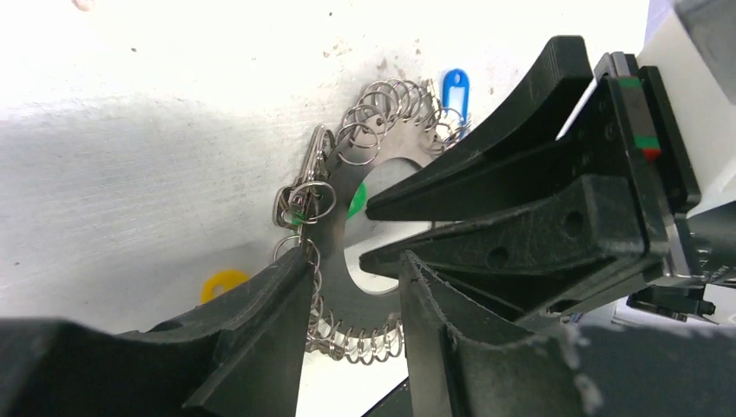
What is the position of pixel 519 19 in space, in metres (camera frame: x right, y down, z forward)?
(0.126, -0.158, 0.305)

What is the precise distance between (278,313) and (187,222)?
7.4 cm

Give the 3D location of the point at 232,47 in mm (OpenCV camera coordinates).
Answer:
(-54, -67, 150)

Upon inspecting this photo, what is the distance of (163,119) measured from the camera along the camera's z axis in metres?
0.137

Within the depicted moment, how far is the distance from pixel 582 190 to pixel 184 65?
14.1 centimetres

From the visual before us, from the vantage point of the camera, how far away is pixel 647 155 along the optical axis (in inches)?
4.13

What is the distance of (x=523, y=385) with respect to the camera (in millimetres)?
39

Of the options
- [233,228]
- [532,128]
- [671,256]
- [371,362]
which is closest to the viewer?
[671,256]

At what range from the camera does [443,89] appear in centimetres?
25.0

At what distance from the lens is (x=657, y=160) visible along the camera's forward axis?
0.108 metres

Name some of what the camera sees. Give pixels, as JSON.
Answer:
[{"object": "keyring", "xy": [334, 239]}]

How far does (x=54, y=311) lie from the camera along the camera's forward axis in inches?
4.87

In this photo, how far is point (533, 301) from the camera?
148 mm

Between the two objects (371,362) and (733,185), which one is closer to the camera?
(733,185)

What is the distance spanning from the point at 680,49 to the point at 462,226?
87 millimetres

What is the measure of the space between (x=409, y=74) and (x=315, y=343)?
165 mm

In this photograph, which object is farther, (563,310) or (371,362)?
(371,362)

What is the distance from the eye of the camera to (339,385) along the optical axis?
8.95 inches
